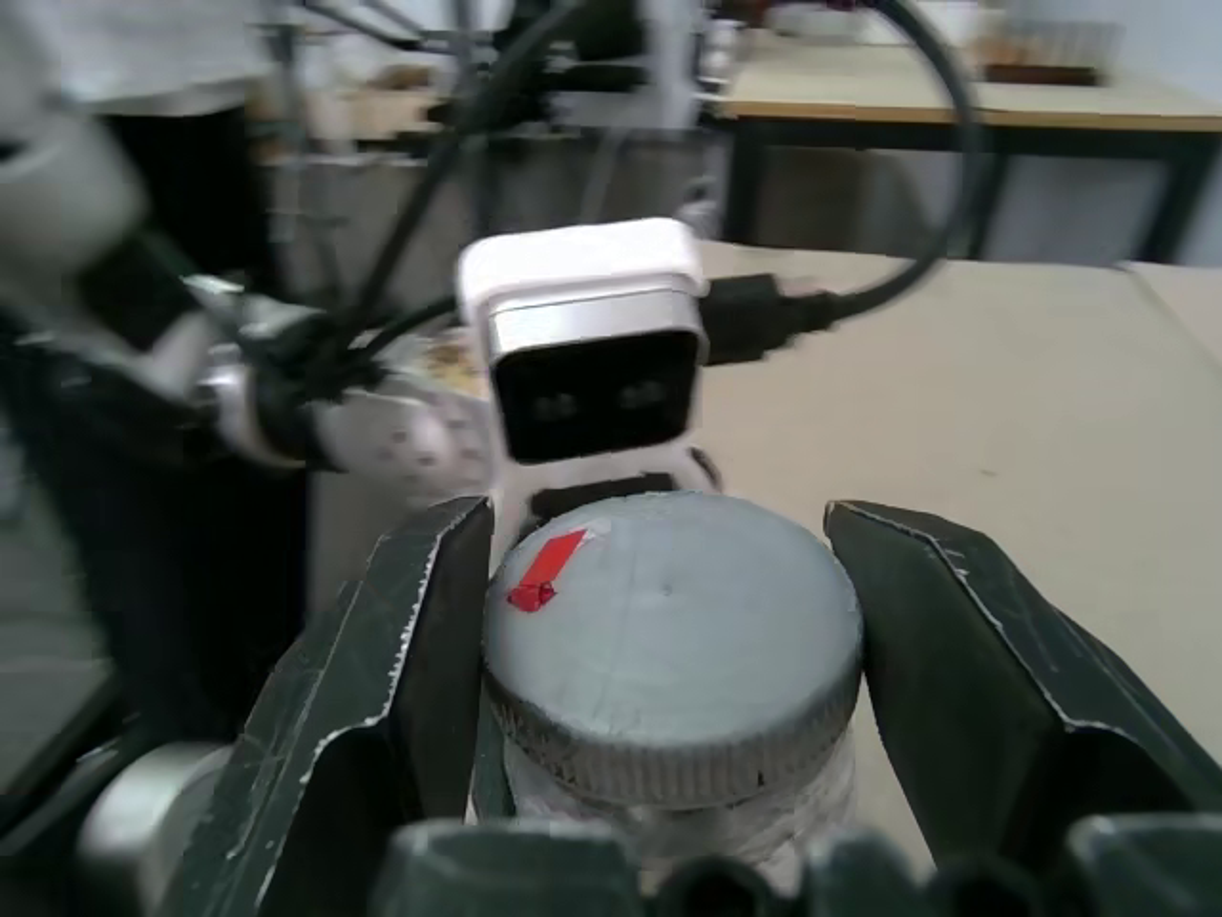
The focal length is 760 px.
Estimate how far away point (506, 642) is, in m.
0.085
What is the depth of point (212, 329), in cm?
28.4
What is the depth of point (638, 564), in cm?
9.2
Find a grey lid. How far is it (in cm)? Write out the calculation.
Position in the image: (684, 673)
Edge pixels: (485, 650), (860, 650)
Apparent size = 860 - 485 = 375 px
Physical size: about 4.2 cm
Depth = focal length * physical size / apparent size = 760 * 4.2 / 375 = 8.5 cm
